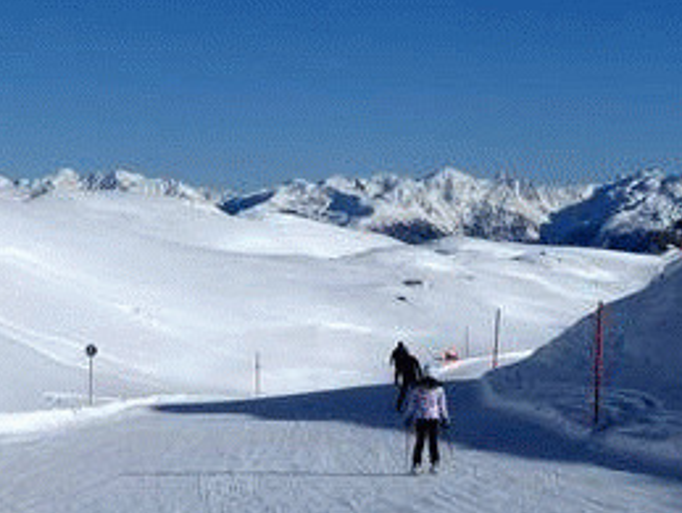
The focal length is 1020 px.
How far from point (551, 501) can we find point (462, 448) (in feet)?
19.2

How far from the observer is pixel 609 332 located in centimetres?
2673

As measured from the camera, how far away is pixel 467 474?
15.1m

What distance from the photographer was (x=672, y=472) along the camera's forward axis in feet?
50.1

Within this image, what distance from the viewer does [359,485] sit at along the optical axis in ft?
46.1

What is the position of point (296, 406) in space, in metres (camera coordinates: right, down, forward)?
(-1.33, 4.41, 29.35)

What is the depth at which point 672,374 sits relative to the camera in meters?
22.1

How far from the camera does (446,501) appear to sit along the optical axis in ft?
41.5

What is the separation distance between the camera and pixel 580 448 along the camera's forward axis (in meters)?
18.3

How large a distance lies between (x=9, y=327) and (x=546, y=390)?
26.8 m

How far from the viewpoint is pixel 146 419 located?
26.0 m

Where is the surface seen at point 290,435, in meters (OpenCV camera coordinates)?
(-1.05, 3.73, 20.80)

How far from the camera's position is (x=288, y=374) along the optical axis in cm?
5037

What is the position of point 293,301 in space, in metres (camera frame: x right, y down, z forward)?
(-3.24, 3.09, 67.64)
